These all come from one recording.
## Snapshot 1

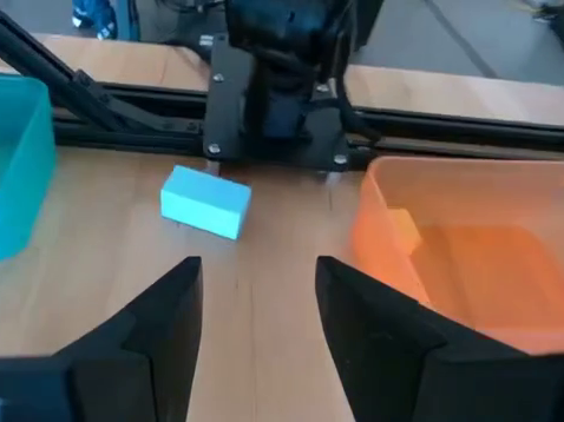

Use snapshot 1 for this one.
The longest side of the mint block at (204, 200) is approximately 6.5 cm.
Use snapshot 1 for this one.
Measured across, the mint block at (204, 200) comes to 4.4 cm.
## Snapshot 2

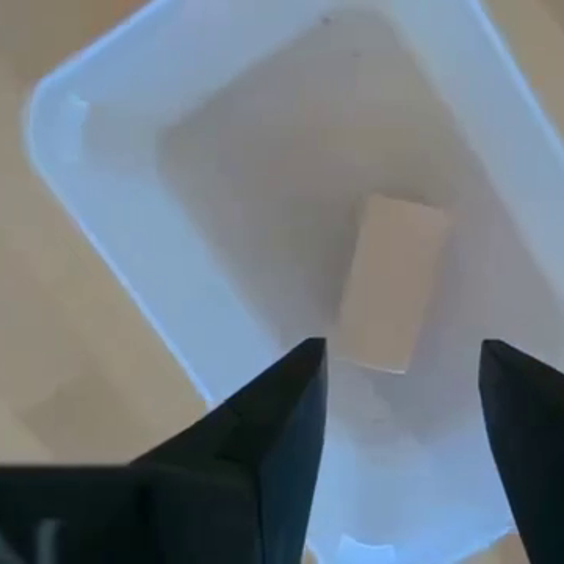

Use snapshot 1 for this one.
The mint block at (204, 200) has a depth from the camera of 28.1 cm.
